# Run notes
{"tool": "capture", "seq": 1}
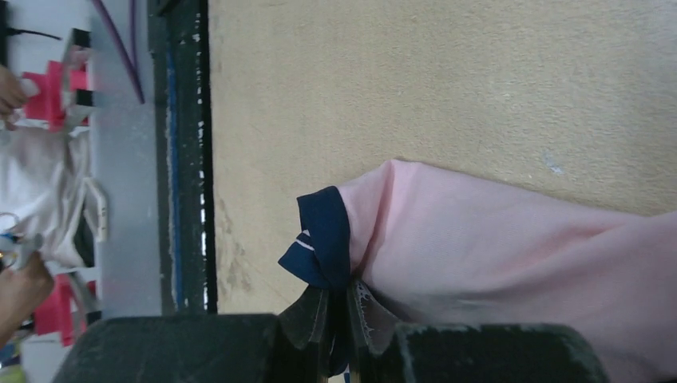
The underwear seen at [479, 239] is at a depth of 4.3 inches.
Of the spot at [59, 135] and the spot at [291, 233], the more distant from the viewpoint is the spot at [59, 135].
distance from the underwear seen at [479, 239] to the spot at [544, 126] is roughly 1.5 inches
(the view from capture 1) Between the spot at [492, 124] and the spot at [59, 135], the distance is 43.0 inches.
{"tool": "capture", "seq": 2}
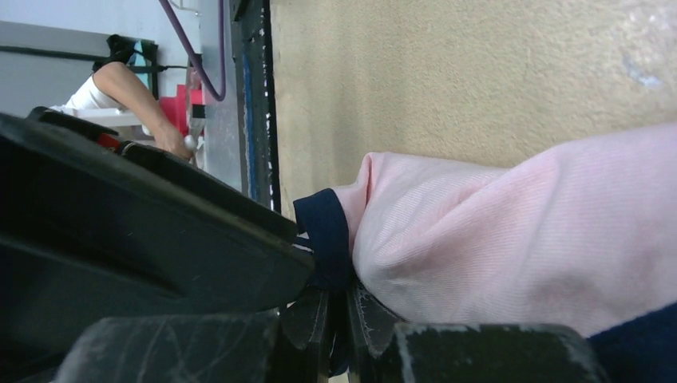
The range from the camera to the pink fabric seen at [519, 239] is 2.9 inches.
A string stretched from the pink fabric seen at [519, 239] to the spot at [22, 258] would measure 4.5 inches.
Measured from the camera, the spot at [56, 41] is 81.0 inches away.
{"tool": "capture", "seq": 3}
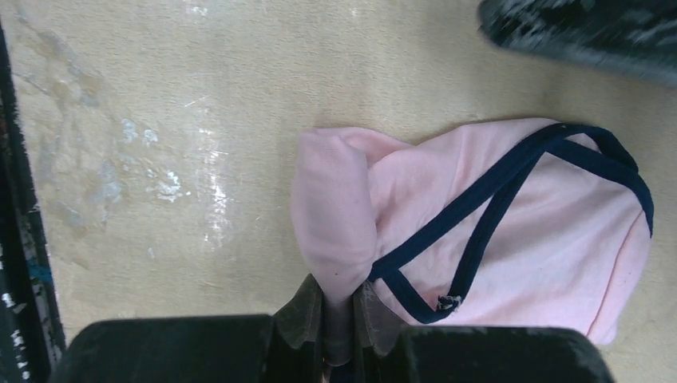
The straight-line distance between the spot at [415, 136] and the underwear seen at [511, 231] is 2.3 inches.
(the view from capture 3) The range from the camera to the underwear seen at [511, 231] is 5.8 inches.
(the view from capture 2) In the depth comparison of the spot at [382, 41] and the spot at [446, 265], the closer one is the spot at [446, 265].
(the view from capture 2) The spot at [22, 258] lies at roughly 3.2 inches from the camera.
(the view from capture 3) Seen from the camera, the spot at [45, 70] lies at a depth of 5.0 inches.
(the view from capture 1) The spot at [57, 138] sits 34.7 inches from the camera.
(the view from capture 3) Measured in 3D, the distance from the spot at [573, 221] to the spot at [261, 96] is 5.5 inches.
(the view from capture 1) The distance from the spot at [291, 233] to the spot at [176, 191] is 7.2 inches.
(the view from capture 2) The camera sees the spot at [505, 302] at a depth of 3.1 inches.
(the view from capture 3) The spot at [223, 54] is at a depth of 5.1 inches.
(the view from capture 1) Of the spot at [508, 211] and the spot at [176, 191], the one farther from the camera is the spot at [176, 191].
